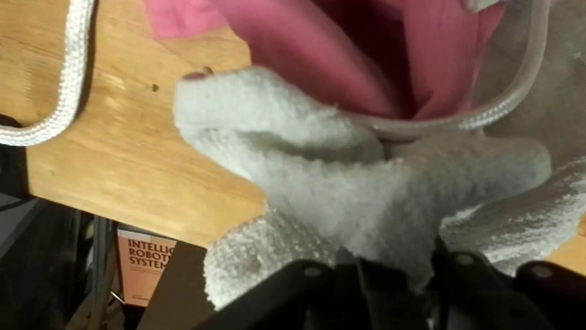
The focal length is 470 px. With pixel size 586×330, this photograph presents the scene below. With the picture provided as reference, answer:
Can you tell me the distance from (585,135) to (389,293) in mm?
118

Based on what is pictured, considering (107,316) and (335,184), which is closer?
(335,184)

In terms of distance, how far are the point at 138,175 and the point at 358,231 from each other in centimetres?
29.8

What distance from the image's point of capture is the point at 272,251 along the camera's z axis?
0.476 ft

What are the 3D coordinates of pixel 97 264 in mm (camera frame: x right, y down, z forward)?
(-662, 339, 1606)

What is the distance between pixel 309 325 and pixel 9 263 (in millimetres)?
1215

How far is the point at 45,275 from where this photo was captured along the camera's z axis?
1417mm

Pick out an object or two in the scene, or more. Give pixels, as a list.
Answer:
- thinner-looking strand [482,117]

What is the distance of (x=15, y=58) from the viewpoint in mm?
342

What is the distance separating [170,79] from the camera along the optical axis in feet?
1.090

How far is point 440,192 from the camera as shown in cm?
13.0

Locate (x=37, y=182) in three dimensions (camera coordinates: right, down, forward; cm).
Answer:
(-22.1, 1.5, 41.4)

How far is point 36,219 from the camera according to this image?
1201 mm

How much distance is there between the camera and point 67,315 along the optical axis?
6.081ft

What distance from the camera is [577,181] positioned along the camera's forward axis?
0.167 m

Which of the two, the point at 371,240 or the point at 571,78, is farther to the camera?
the point at 571,78

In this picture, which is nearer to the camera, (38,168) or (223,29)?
(223,29)

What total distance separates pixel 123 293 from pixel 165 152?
0.811m
